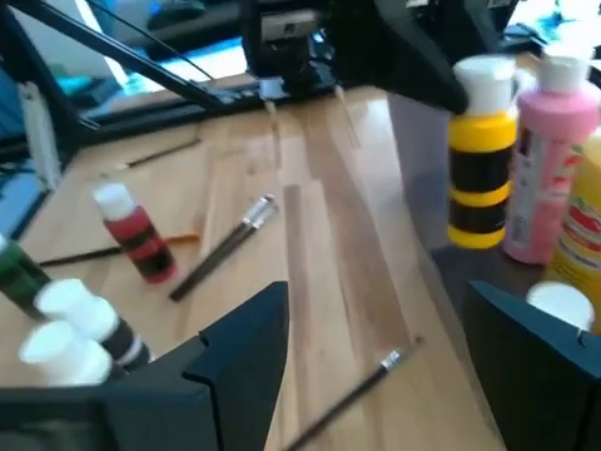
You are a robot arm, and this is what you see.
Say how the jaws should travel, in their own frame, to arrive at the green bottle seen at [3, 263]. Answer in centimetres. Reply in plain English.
The hand-frame displacement from the fingertips to the green bottle seen at [3, 263] is 28.6 cm left, 8.8 cm down and 19.6 cm forward.

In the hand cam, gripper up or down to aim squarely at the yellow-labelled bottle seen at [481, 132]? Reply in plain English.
Up, in the image.

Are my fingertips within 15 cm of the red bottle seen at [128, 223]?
No

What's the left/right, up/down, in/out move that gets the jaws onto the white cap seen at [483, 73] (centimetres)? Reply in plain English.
To get to the white cap seen at [483, 73]: 5.1 cm right, 5.6 cm up and 9.3 cm forward.

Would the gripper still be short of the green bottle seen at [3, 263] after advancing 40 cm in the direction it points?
No

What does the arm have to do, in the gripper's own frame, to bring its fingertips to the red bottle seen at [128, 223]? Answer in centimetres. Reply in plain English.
The TCP reaches the red bottle seen at [128, 223] after a tool-frame translation of 19.0 cm left, 6.1 cm down and 21.8 cm forward.

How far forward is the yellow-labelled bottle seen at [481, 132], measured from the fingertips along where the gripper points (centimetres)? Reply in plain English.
9.7 cm more.

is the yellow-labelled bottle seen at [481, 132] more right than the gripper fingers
Yes

